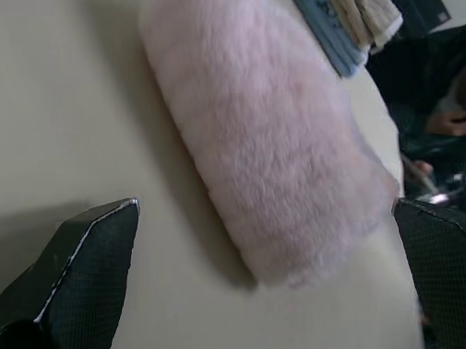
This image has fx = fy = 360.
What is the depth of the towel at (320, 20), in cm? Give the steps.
Real span: about 3.7 cm
Edges: (310, 28), (335, 11)
Span in the image = sqrt((335 - 310)^2 + (28 - 11)^2) = 30 px
Distance from the camera = focal length * real span / span in the image = 360 * 3.7 / 30 = 44.4 cm
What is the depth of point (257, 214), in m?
0.124
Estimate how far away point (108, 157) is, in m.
0.107
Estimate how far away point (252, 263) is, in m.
0.131
